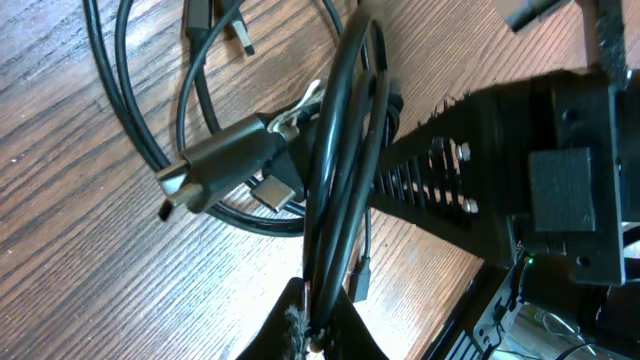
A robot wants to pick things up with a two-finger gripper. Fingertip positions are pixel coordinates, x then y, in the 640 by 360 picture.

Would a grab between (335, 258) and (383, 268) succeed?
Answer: Yes

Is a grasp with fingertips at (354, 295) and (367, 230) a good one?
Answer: No

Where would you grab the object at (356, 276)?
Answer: [[338, 269], [375, 262]]

